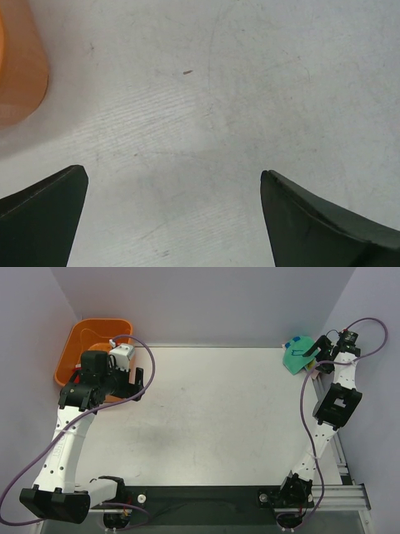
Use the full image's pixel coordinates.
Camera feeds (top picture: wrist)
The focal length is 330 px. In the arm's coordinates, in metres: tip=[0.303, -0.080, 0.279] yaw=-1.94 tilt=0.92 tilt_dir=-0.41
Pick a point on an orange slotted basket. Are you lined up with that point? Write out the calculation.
Orange slotted basket: pixel (10, 60)
Going straight down, the gripper lands at: (170, 158)
Gap right in the image ≈ -0.131 m
Gap up in the image ≈ 0.082 m
Image right, in the arm's axes = (cos(yaw), sin(yaw)) = (cos(-1.94), sin(-1.94)) = (-0.361, -0.933)
Image up, in the arm's axes = (-sin(yaw), cos(yaw)) = (0.933, -0.361)
Move = gap right × image right + gap up × image up = -0.131 × (-0.361, -0.933) + 0.082 × (0.933, -0.361) = (0.124, 0.093) m
Goal = tip + move = (0.303, -0.080) + (0.124, 0.093) = (0.427, 0.013) m
Length of the move = √(0.124² + 0.093²) = 0.155 m
Lined up (within 0.02 m)? 0.155 ≥ 0.02, so no
